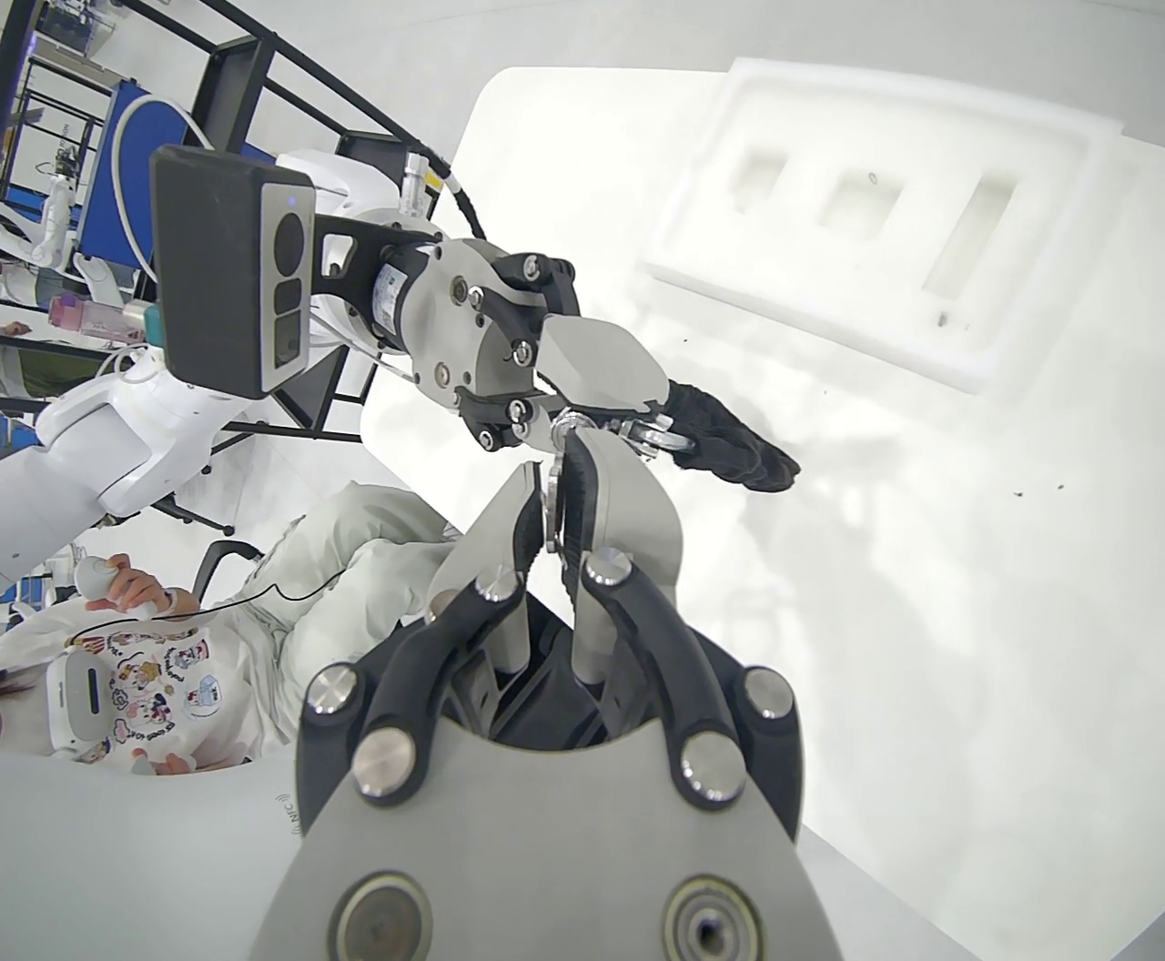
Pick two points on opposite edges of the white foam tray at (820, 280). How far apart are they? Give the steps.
Real span ≈ 21.3 cm
Opposite edges: (829, 338), (924, 77)
Span in the image = sqrt((924 - 829)^2 + (338 - 77)^2) = 278 px
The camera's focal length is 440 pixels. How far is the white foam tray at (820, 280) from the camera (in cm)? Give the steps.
Distance = focal length * real span / span in the image = 440 * 21.3 / 278 = 33.7 cm
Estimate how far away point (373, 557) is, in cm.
87.5
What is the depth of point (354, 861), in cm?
4.9
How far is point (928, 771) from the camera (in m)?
0.314
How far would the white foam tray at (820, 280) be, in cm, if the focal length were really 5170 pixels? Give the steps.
Distance = focal length * real span / span in the image = 5170 * 21.3 / 278 = 396.1 cm
